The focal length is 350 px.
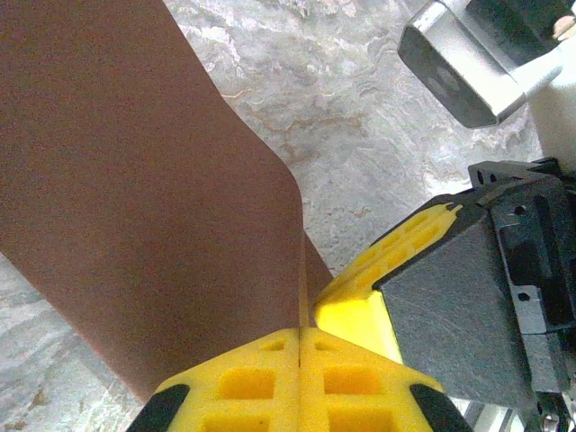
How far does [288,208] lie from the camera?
163 millimetres

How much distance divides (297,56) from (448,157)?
0.13 meters

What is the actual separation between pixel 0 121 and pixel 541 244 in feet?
0.54

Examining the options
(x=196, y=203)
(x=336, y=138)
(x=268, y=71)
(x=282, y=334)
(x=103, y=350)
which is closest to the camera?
(x=282, y=334)

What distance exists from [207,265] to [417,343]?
0.08 m

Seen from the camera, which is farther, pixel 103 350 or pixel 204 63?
pixel 204 63

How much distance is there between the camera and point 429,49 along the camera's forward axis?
10.6 centimetres

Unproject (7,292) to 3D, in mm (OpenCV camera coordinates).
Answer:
(-83, 22, 101)

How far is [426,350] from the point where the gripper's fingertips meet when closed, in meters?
0.04

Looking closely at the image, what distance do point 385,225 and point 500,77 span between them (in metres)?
0.11

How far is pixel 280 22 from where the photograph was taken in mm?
172

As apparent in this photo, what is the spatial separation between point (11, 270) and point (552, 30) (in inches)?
6.29

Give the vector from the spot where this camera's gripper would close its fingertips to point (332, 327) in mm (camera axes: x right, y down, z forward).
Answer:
(13, 5, 34)

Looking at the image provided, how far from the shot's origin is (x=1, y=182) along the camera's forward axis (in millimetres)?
103

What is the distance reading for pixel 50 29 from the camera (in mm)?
115

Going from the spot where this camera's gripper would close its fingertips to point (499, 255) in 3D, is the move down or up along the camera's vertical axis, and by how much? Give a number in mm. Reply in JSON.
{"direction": "up", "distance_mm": 24}

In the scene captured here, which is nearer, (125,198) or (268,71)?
(125,198)

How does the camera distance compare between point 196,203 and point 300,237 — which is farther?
point 300,237

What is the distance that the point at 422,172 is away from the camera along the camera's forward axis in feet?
0.74

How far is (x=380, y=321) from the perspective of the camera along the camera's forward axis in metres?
0.11

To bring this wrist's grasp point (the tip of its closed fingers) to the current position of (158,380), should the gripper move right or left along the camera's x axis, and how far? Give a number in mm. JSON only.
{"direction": "left", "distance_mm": 48}

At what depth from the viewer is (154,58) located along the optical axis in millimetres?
134

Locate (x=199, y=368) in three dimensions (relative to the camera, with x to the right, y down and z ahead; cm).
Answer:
(-1.9, 3.0, 7.0)

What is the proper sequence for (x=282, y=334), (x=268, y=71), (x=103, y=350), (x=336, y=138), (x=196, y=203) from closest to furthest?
(x=282, y=334) → (x=103, y=350) → (x=196, y=203) → (x=268, y=71) → (x=336, y=138)

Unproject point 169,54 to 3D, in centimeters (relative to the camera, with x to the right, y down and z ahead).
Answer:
(-4.8, -6.4, 13.8)

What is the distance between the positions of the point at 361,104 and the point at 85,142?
5.56 inches

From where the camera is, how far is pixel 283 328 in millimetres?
156
